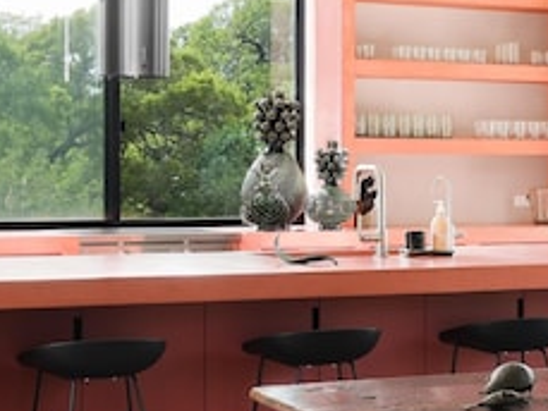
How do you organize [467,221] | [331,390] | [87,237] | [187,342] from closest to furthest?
[331,390] → [187,342] → [87,237] → [467,221]

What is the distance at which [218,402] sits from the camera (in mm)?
5374

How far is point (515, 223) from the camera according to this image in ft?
32.5

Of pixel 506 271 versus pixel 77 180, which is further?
pixel 77 180

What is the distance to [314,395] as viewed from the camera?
3480mm

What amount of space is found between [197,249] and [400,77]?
172 centimetres

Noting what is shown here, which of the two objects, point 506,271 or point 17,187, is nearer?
point 506,271

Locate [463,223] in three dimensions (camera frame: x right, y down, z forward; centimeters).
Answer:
(120, 12, 970)

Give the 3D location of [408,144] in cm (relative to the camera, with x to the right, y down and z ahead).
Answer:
(80, -37, 921)

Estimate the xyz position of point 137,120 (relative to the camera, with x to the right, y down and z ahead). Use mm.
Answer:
(-788, -496, 9056)

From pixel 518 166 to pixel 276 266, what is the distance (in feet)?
15.8

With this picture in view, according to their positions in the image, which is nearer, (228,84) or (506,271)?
(506,271)

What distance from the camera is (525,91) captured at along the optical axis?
10.00 meters

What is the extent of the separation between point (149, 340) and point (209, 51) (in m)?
4.55

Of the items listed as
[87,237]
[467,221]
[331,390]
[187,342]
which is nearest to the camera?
[331,390]

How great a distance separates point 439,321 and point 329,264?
0.47m

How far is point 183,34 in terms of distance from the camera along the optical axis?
917cm

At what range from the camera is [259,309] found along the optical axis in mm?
5412

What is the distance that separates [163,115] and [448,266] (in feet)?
13.0

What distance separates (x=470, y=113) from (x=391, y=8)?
870 millimetres

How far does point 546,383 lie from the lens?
11.7ft

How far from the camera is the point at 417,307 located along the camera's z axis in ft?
18.4

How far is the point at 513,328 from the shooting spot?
531 cm
